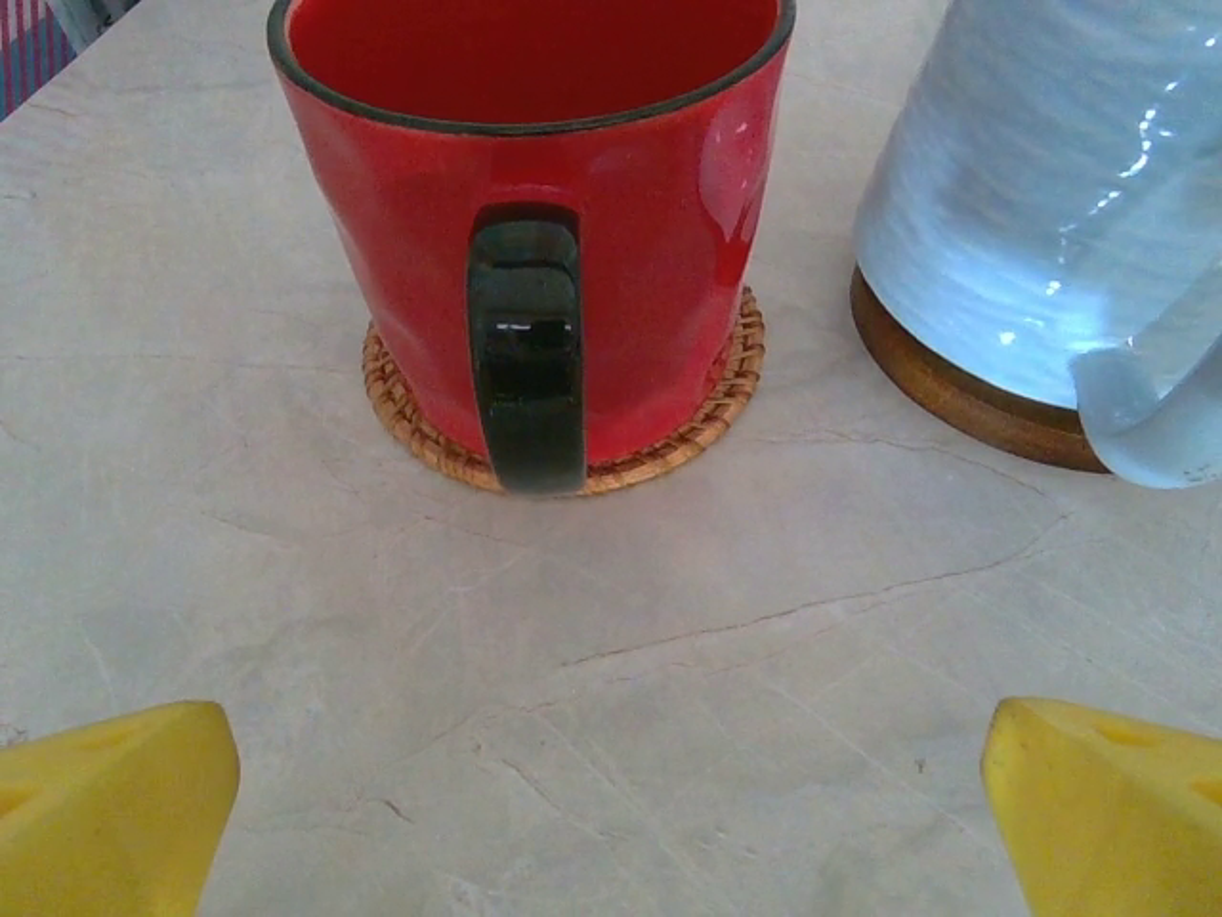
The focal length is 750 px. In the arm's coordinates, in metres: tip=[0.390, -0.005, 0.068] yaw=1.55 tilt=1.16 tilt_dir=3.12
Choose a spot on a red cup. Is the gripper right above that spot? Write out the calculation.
Red cup: at (541, 170)
Going straight down, the gripper lands at: (605, 844)
Offset right in the image ~ -0.008 m
Offset up in the image ~ 0.063 m
Image right, in the arm's axes = (cos(yaw), sin(yaw)) = (cos(1.55), sin(1.55)) = (0.021, 1.000)
Image up, in the arm's axes = (-sin(yaw), cos(yaw)) = (-1.000, 0.021)
Move = offset right * image right + offset up * image up = -0.008 * (0.021, 1.000) + 0.063 * (-1.000, 0.021) = (-0.063, -0.007) m
New position = tip + move = (0.390, -0.005) + (-0.063, -0.007) = (0.327, -0.012) m
Length of the move = sqrt((-0.063)**2 + (-0.007)**2) = 0.063 m
Lined up (within 0.02 m)? 0.063 >= 0.02, so no
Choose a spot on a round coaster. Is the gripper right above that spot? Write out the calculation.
Round coaster: at (1037, 430)
Going straight down, the gripper lands at: (605, 844)
Offset right in the image ~ 0.100 m
Offset up in the image ~ 0.083 m
Image right, in the arm's axes = (cos(yaw), sin(yaw)) = (cos(1.55), sin(1.55)) = (0.021, 1.000)
Image up, in the arm's axes = (-sin(yaw), cos(yaw)) = (-1.000, 0.021)
Move = offset right * image right + offset up * image up = 0.100 * (0.021, 1.000) + 0.083 * (-1.000, 0.021) = (-0.081, 0.102) m
New position = tip + move = (0.390, -0.005) + (-0.081, 0.102) = (0.309, 0.097) m
Length of the move = sqrt((-0.081)**2 + 0.102**2) = 0.130 m
Lined up (within 0.02 m)? 0.130 >= 0.02, so no
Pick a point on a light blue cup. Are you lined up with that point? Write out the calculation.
Light blue cup: at (1041, 214)
Going straight down, the gripper lands at: (605, 844)
Offset right in the image ~ 0.084 m
Offset up in the image ~ 0.095 m
Image right, in the arm's axes = (cos(yaw), sin(yaw)) = (cos(1.55), sin(1.55)) = (0.021, 1.000)
Image up, in the arm's axes = (-sin(yaw), cos(yaw)) = (-1.000, 0.021)
Move = offset right * image right + offset up * image up = 0.084 * (0.021, 1.000) + 0.095 * (-1.000, 0.021) = (-0.093, 0.086) m
New position = tip + move = (0.390, -0.005) + (-0.093, 0.086) = (0.297, 0.081) m
Length of the move = sqrt((-0.093)**2 + 0.086**2) = 0.127 m
Lined up (within 0.02 m)? 0.127 >= 0.02, so no
